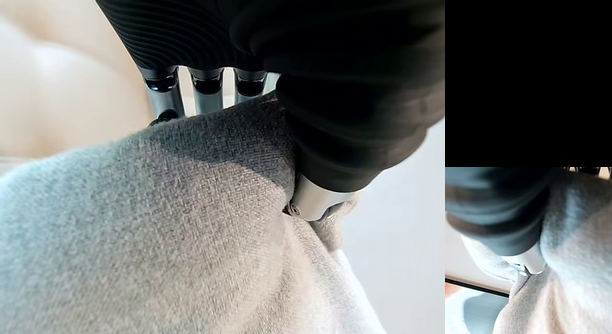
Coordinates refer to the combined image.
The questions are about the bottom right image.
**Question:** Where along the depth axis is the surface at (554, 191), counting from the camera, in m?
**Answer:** 0.09

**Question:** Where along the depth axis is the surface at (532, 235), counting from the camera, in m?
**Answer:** 0.08

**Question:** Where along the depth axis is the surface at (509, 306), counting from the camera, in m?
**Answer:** 0.13

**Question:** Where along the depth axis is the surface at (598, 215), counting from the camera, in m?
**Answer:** 0.08

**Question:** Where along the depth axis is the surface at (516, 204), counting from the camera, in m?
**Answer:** 0.06

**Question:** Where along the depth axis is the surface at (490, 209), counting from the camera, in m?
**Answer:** 0.06

